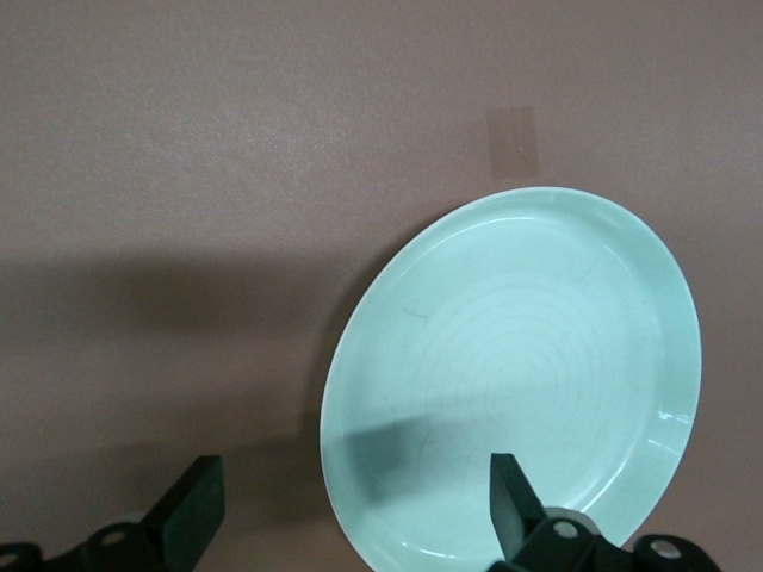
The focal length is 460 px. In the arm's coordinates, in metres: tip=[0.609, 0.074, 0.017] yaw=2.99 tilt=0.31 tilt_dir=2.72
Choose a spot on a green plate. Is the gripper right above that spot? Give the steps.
Green plate: pixel (528, 330)
Going straight down, the gripper lands at: (345, 442)
Error right in the image: about 0.087 m
Error up in the image: about 0.035 m
Image right, in the arm's axes = (cos(yaw), sin(yaw)) = (cos(2.99), sin(2.99)) = (-0.989, 0.151)
Image up, in the arm's axes = (-sin(yaw), cos(yaw)) = (-0.151, -0.989)
Move = error right * image right + error up * image up = 0.087 * (-0.989, 0.151) + 0.035 * (-0.151, -0.989) = (-0.091, -0.021) m
Goal = tip + move = (0.609, 0.074) + (-0.091, -0.021) = (0.518, 0.053) m
Length of the move = sqrt((-0.091)^2 + (-0.021)^2) = 0.093 m
Lined up (within 0.02 m)? 0.093 >= 0.02, so no
